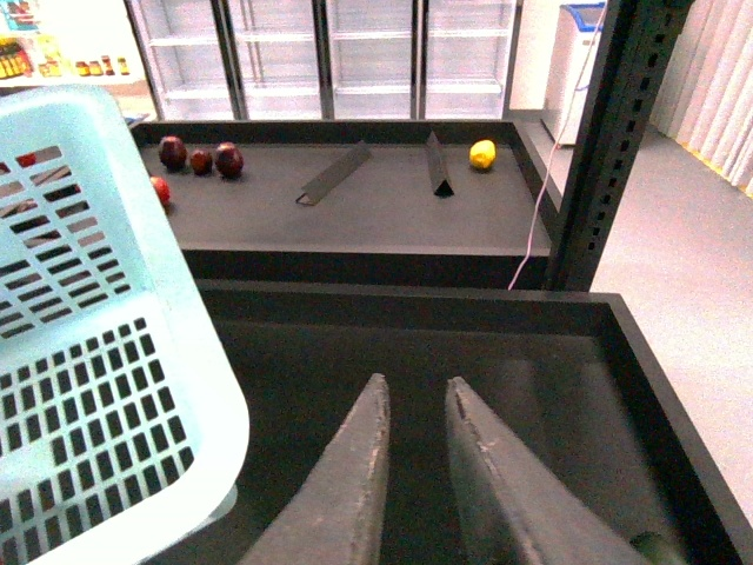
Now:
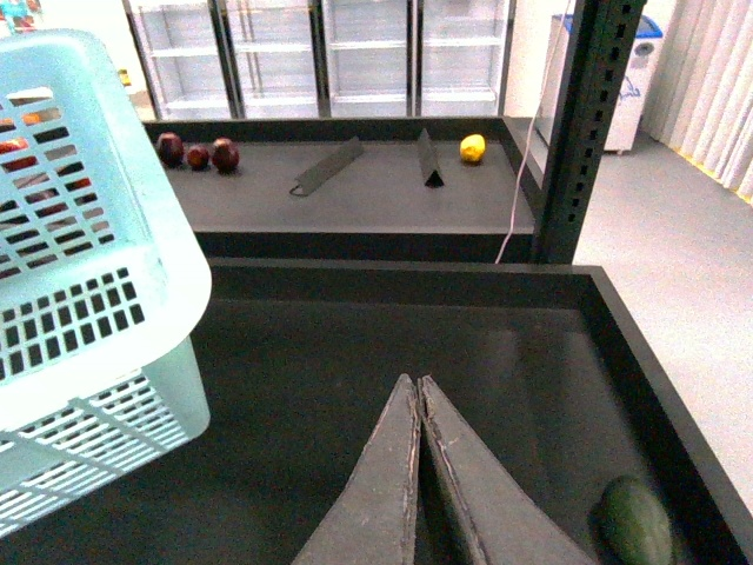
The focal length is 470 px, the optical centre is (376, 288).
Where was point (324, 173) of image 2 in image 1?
[331, 181]
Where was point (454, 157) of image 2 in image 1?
[464, 162]
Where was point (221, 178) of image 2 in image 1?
[225, 184]
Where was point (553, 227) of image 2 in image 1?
[572, 254]
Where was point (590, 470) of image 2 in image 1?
[612, 520]
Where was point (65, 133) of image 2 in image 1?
[76, 190]
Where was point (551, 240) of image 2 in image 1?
[569, 267]
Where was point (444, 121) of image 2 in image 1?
[452, 124]
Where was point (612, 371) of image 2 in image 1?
[632, 408]
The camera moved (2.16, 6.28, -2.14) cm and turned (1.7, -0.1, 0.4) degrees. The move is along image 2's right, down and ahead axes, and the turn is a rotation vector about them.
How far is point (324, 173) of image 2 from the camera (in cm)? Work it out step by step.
Match in image 1: (331, 181)
Lens distortion: small
Corrected for the turn = (331, 181) rotated by (-1.7, 0.1, -0.4) degrees = (331, 196)
Shift in y = 196 - 173 = 23 px
Pixels from centre = 196 - 288 = -92 px
Depth = (focal length * move down - pixels from centre * move ahead) / shift = (470 * 6.28 - (-92) * (-2.14)) / 23 = (2951.6 - 196.88) / 23 = 2754.72 / 23 = 119.8 cm
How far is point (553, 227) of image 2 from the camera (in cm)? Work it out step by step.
Match in image 1: (572, 254)
Lens distortion: small
Corrected for the turn = (572, 254) rotated by (-1.7, 0.1, -0.4) degrees = (572, 267)
Shift in y = 267 - 227 = 40 px
Pixels from centre = 267 - 288 = -21 px
Depth = (focal length * move down - pixels from centre * move ahead) / shift = (470 * 6.28 - (-21) * (-2.14)) / 40 = (2951.6 - 44.94) / 40 = 2906.66 / 40 = 72.7 cm
